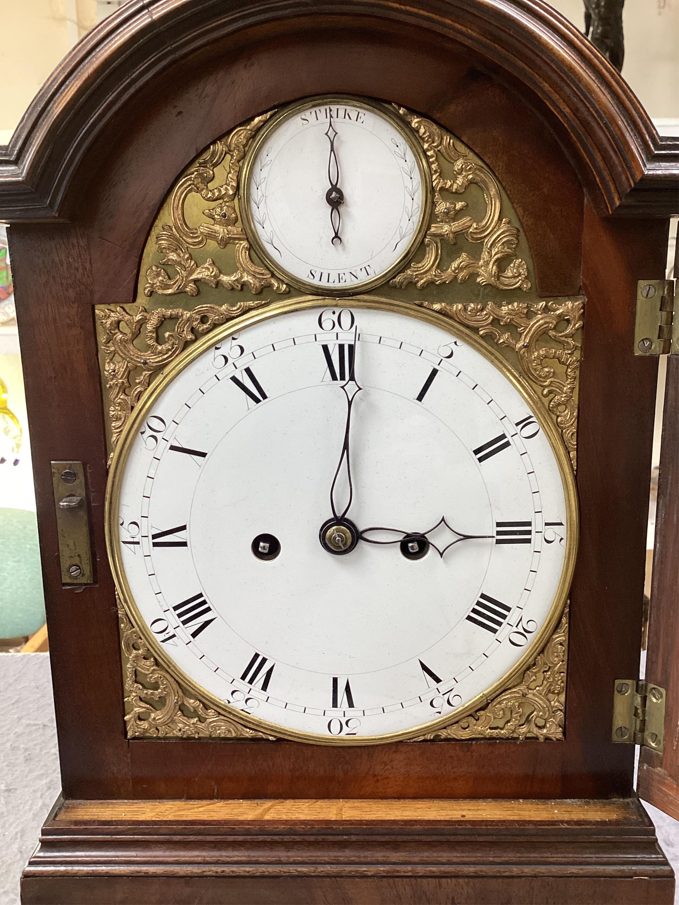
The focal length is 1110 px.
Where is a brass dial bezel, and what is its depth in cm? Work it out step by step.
Position in the image: (283, 310)
Opposite edges: (109, 491), (576, 535)
Size in the image = sqrt((576 - 109)**2 + (535 - 491)**2) = 469 px
True size ~ 18.9 cm
Depth = focal length * true size / size in the image = 1110 * 18.9 / 469 = 44.7 cm
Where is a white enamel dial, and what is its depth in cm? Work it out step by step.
Position in the image: (281, 484)
Opposite edges: (114, 481), (570, 564)
Size in the image = sqrt((570 - 114)**2 + (564 - 481)**2) = 463 px
True size ~ 18.8 cm
Depth = focal length * true size / size in the image = 1110 * 18.8 / 463 = 45.1 cm
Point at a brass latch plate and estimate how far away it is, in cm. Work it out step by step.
Position in the image: (72, 522)
Opposite edges: (66, 462), (79, 585)
Size in the image = sqrt((79 - 66)**2 + (585 - 462)**2) = 124 px
True size ~ 5.1 cm
Depth = focal length * true size / size in the image = 1110 * 5.1 / 124 = 45.7 cm
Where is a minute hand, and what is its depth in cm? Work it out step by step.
Position in the image: (345, 453)
Opposite edges: (338, 520), (356, 328)
Size in the image = sqrt((356 - 338)**2 + (520 - 328)**2) = 193 px
True size ~ 7.6 cm
Depth = focal length * true size / size in the image = 1110 * 7.6 / 193 = 43.7 cm
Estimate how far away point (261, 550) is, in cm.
45.0
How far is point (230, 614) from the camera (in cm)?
45.8
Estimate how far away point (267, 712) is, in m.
0.465
